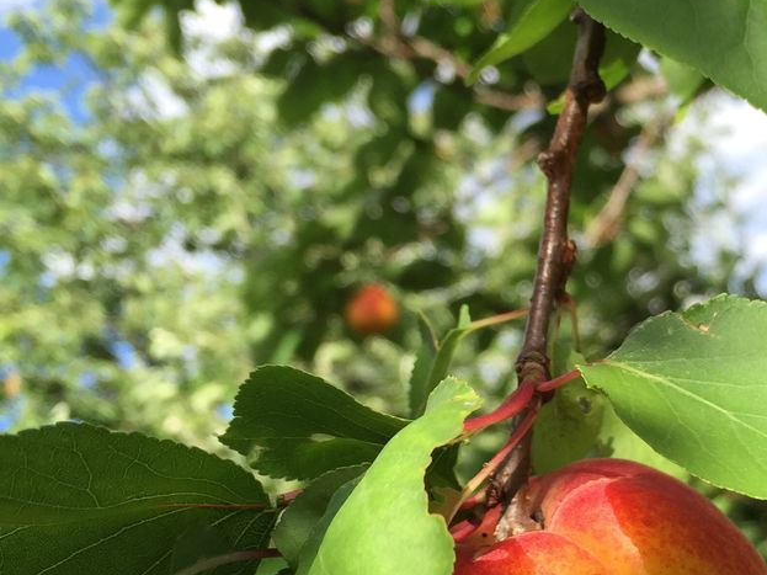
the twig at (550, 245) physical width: 0.2 inches
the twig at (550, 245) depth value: 8.8 inches
